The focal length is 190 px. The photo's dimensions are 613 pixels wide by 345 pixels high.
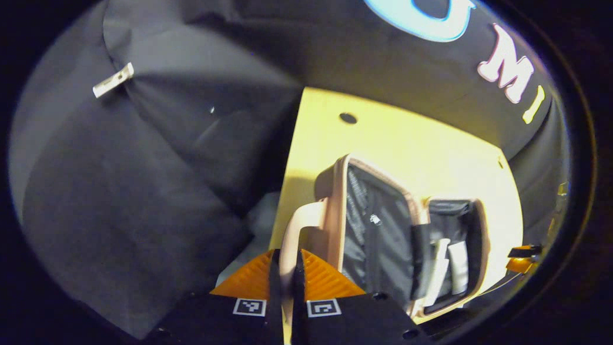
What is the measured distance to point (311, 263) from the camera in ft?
0.394

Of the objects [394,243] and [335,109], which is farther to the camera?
[335,109]

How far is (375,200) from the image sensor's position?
301 mm

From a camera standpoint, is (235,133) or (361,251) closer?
(361,251)

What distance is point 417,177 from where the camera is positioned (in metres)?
0.436

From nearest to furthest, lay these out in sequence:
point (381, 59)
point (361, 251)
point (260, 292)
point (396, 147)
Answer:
point (260, 292)
point (361, 251)
point (381, 59)
point (396, 147)

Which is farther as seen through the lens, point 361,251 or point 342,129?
point 342,129

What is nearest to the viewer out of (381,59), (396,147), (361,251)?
(361,251)

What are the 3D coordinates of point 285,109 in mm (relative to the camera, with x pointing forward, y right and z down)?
(621, -69, -248)

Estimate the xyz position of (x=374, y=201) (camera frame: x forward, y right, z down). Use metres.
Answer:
(0.300, 0.114, 0.056)

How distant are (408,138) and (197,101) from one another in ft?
1.963

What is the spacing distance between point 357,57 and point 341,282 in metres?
0.489

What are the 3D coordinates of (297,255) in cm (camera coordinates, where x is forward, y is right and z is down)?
(13.1, -0.6, 7.1)

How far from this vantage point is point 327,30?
29.2 centimetres

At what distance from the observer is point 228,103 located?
0.470 metres

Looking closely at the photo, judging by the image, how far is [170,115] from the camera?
33.3 cm

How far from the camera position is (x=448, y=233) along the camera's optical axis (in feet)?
1.072

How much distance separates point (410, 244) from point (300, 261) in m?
0.267

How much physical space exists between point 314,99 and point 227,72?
0.944ft

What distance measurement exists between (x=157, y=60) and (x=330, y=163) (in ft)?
1.608

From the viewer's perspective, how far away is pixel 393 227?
29.5cm

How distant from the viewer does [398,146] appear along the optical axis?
0.490 meters

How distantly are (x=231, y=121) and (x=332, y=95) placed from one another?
344 mm
